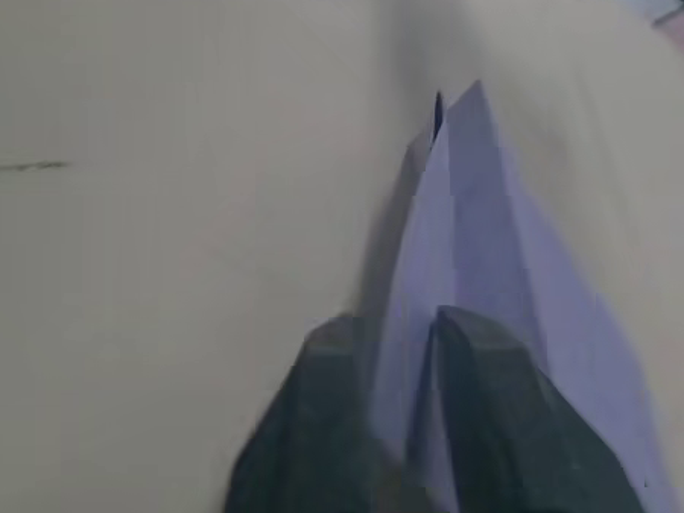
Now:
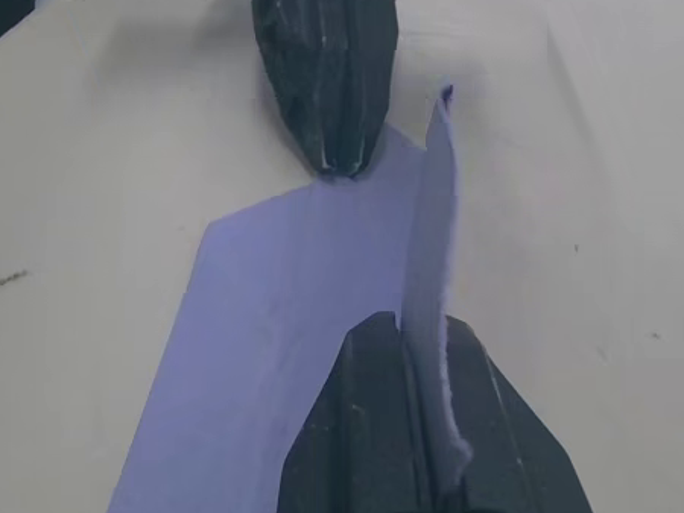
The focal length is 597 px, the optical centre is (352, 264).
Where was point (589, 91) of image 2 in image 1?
[541, 154]
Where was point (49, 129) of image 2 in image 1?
[68, 23]
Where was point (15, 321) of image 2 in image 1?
[16, 212]
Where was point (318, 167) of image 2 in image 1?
moved
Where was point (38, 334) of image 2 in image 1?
[39, 233]
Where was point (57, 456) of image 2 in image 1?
[48, 363]
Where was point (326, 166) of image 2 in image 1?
moved
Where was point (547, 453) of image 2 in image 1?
on the gripper
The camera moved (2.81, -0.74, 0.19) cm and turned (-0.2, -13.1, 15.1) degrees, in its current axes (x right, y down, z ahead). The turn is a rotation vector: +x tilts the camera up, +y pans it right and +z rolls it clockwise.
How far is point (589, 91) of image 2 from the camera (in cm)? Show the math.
Same point in image 1: (541, 154)
Lens distortion: small
With the camera's turn undone = (541, 154) rotated by (0.2, 13.1, -15.1) degrees = (663, 71)
Shift in x = 663 - 589 = 74 px
Pixels from centre = 663 - 352 = 311 px
Depth = (focal length * move right - pixels from centre * move ahead) / shift = (597 * 2.81 - 311 * 0.19) / 74 = (1677.57 - 59.09) / 74 = 1618.48 / 74 = 21.9 cm
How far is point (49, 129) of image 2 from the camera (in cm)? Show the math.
Same point in image 1: (68, 23)
Lens distortion: small
With the camera's turn undone = (68, 23) rotated by (0.2, 13.1, -15.1) degrees = (173, 100)
Shift in x = 173 - 49 = 124 px
Pixels from centre = 173 - 352 = -179 px
Depth = (focal length * move right - pixels from centre * move ahead) / shift = (597 * 2.81 - (-179) * 0.19) / 124 = (1677.57 - (-34.01)) / 124 = 1711.58 / 124 = 13.8 cm
